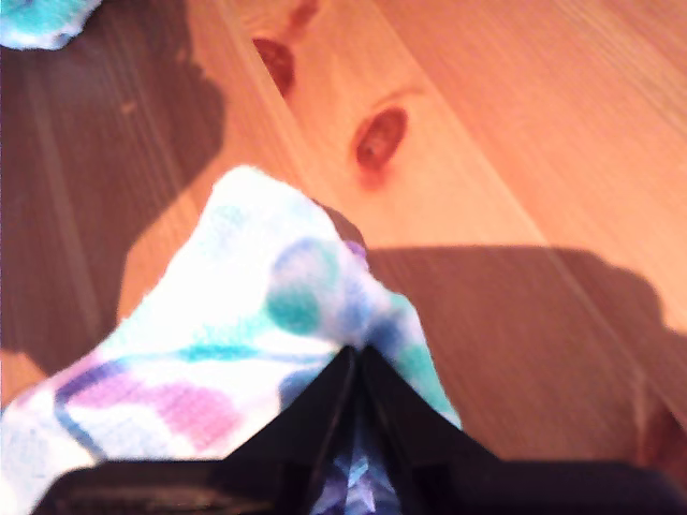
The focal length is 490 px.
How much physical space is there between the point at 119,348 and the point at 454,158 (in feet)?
0.368

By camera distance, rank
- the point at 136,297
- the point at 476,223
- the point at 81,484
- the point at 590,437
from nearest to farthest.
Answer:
the point at 81,484 < the point at 590,437 < the point at 476,223 < the point at 136,297

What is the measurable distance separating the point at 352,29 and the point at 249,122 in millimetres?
50

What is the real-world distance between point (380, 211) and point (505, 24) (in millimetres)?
75

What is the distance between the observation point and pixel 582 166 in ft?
0.464

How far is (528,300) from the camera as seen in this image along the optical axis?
0.441 ft

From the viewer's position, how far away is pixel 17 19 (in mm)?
198

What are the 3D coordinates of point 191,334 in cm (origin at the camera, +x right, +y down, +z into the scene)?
(-4.3, 2.1, 13.3)

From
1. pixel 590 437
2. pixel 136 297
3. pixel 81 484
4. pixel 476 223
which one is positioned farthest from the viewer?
pixel 136 297

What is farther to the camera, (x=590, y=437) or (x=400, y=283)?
(x=400, y=283)

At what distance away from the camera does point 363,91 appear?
16.8 cm

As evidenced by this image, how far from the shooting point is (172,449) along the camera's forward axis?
13.1 centimetres

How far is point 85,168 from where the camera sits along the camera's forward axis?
19.1cm

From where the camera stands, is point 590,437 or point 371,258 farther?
point 371,258

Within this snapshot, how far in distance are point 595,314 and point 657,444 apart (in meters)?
0.033

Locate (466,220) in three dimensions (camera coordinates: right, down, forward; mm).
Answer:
(35, -11, 146)

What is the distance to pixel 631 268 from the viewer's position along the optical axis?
0.130 meters

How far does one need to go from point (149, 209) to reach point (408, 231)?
0.311ft

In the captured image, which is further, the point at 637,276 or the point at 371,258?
the point at 371,258

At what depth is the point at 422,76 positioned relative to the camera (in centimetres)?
16.4

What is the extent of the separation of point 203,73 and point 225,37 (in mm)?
17

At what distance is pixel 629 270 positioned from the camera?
13.0 centimetres

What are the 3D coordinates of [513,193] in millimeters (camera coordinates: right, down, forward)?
(48, -19, 144)
